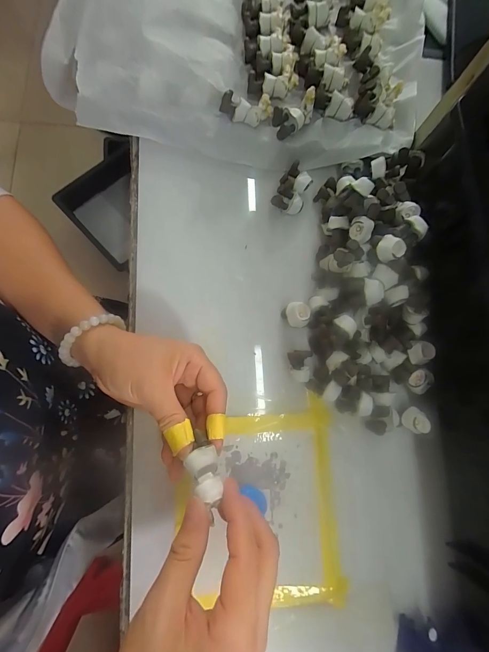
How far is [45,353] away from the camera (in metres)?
0.268

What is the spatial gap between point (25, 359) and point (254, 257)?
215mm

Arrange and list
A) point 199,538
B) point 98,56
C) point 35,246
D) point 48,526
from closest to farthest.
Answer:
point 199,538
point 48,526
point 35,246
point 98,56

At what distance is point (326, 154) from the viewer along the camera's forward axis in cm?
30.7

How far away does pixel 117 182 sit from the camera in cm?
103.9

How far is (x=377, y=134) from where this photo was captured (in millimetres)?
307

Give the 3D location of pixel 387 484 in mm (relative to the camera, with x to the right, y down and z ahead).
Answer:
(133, 148, 286)

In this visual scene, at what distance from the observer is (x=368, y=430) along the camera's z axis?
282 millimetres

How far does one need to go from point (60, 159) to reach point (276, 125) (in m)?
1.661

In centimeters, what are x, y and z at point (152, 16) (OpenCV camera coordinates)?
(-9.1, -30.8, 30.5)

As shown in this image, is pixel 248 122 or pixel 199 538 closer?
pixel 199 538

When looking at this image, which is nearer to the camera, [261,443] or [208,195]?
[261,443]

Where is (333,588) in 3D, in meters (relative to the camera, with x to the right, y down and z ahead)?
(0.074, 0.216, 0.253)

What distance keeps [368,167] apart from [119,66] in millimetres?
268

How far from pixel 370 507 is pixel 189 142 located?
39.4 centimetres

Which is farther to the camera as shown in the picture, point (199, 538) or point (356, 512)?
point (356, 512)

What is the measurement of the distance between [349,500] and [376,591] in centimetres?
7.2

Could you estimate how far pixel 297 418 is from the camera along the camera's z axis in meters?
0.276

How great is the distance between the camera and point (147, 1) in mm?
305

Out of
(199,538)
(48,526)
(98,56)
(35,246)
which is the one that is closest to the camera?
(199,538)

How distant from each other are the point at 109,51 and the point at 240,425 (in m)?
0.393

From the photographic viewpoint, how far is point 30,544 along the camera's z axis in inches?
8.96

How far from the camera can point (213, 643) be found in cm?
14.2
